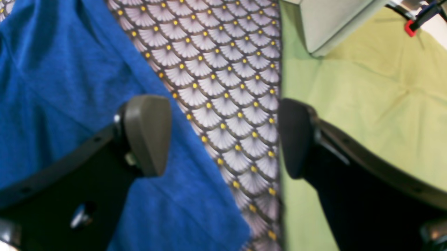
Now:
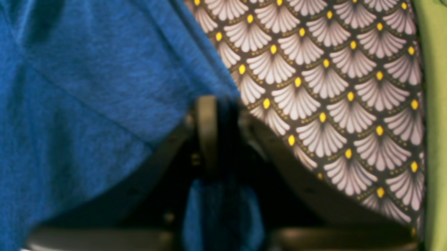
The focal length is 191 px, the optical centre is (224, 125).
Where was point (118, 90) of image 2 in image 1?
[93, 103]
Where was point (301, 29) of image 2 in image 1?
[213, 76]
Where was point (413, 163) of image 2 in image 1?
[271, 152]
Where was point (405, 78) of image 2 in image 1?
[269, 106]
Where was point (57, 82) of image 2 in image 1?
[50, 96]
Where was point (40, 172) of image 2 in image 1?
[32, 152]
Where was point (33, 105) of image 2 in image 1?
[31, 109]
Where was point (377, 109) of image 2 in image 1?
[253, 123]
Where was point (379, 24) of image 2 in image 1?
[257, 76]
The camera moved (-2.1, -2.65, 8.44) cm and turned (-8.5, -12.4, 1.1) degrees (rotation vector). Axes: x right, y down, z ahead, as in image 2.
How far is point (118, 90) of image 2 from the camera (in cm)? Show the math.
In image 1: (93, 103)
Lens distortion: small
Corrected for the turn = (93, 103) rotated by (8.5, 12.4, -1.1) degrees = (144, 80)
Parallax in x = 144 - 118 = 26 px
Pixels from centre = 144 - 224 = -80 px
Depth = (focal length * move right - pixels from centre * move ahead) / parallax = (191 * (-2.1) - (-80) * 8.44) / 26 = (-401.1 - (-675.2)) / 26 = 274.1 / 26 = 10.5 cm
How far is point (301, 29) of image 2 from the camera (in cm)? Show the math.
In image 1: (213, 76)
Lens distortion: small
Corrected for the turn = (213, 76) rotated by (8.5, 12.4, -1.1) degrees = (254, 43)
Parallax in x = 254 - 301 = -47 px
Pixels from centre = 254 - 224 = 30 px
Depth = (focal length * move right - pixels from centre * move ahead) / parallax = (191 * (-2.1) - 30 * 8.44) / (-47) = (-401.1 - 253.2) / (-47) = -654.3 / (-47) = 13.9 cm
